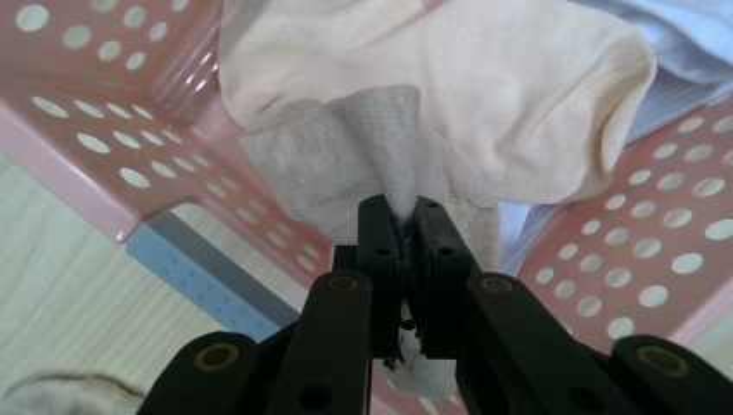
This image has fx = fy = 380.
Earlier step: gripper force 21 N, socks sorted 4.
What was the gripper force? The gripper force was 21 N.
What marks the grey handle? Small raised dots
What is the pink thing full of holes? It is a plastic basket.
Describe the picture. A black gripper holds a greyish-beige sock over a pink plastic basket that has a cream sock and white fabric in it, on a pale wooden surface.
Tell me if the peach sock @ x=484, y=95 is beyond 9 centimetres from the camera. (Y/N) Y
